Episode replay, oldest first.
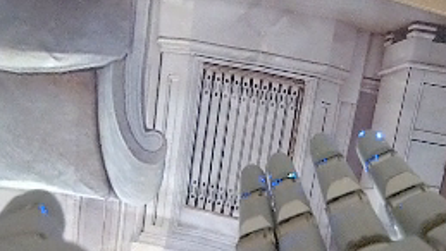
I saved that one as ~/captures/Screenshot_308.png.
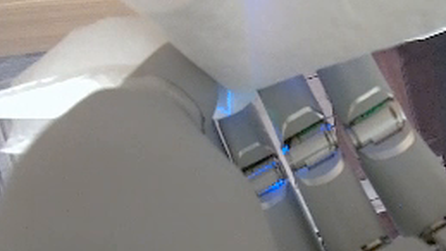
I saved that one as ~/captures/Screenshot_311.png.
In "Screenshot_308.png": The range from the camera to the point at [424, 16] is 46.7 cm.
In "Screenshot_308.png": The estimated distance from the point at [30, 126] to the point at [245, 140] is 28.9 cm.
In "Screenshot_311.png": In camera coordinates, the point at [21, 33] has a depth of 40.4 cm.
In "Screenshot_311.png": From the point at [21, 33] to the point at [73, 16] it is 6.8 cm.
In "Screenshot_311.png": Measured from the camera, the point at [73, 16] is 37.5 cm away.
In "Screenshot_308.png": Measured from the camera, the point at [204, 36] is 51.2 cm away.
